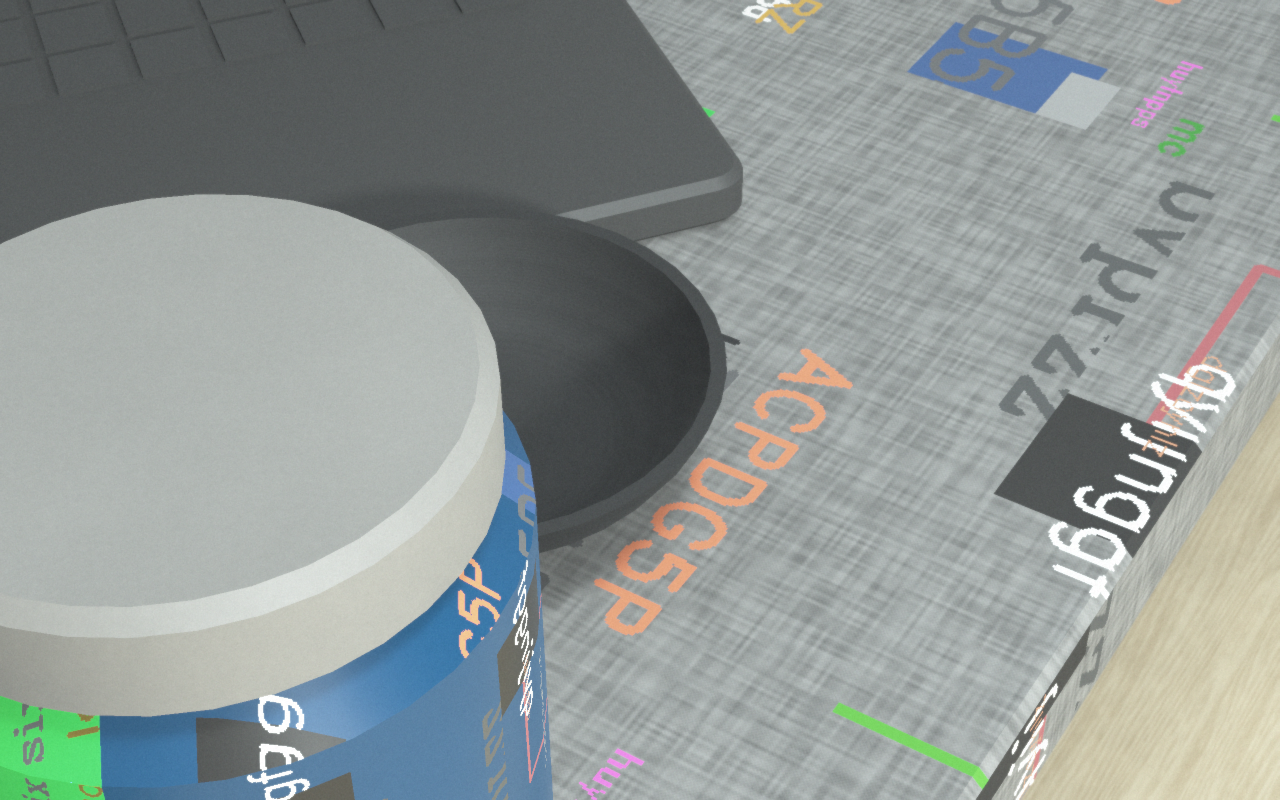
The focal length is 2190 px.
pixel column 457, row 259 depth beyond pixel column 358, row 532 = 0.23 metres
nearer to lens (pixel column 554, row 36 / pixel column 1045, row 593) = Pixel column 1045, row 593
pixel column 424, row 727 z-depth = 0.22 metres
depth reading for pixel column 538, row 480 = 0.41 metres
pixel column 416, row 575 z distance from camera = 0.21 metres
